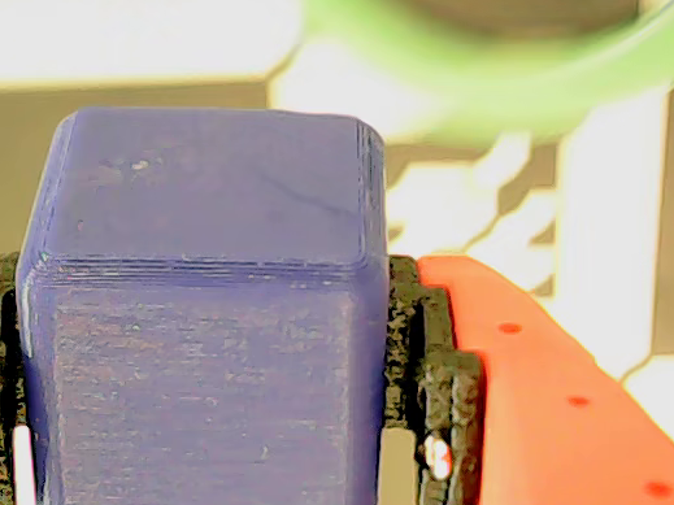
(1) Tell me how far into the scene the green circle at (517, 86) sits, measured from the camera.
[A] 16.3 cm
[B] 34.1 cm
Solution: [A] 16.3 cm
(2) Which is the far one, the surface at (65, 104) or the surface at (294, 307)?
[A] the surface at (294, 307)
[B] the surface at (65, 104)
Solution: [B] the surface at (65, 104)
(3) How far from the camera would you say the surface at (160, 274) is?
[A] 5.5 cm
[B] 8.8 cm
[C] 3.4 cm
[D] 14.2 cm
Solution: [B] 8.8 cm
